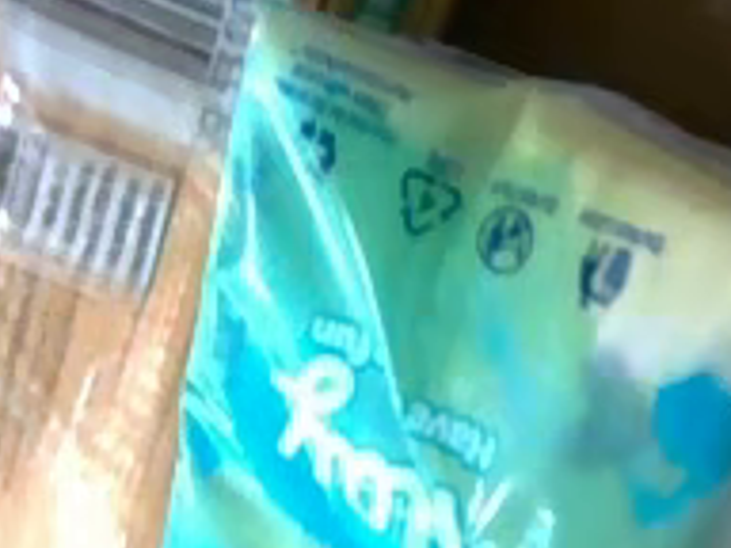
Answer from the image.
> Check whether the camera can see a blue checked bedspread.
Nope.
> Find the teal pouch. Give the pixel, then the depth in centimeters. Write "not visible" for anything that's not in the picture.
(485, 371), 8.2 cm
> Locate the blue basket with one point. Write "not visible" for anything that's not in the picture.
not visible
